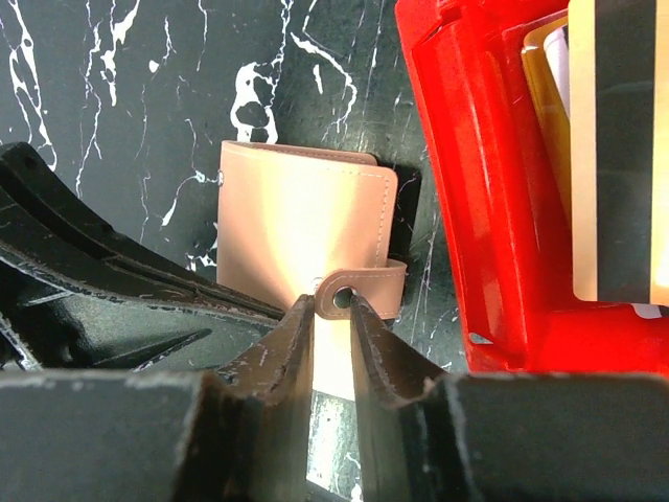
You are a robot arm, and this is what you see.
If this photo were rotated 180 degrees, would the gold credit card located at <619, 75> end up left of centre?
Yes.

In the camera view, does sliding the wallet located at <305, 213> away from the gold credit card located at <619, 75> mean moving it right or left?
Left.

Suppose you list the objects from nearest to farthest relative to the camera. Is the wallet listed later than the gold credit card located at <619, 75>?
Yes.

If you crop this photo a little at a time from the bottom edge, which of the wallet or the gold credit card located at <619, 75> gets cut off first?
The wallet.

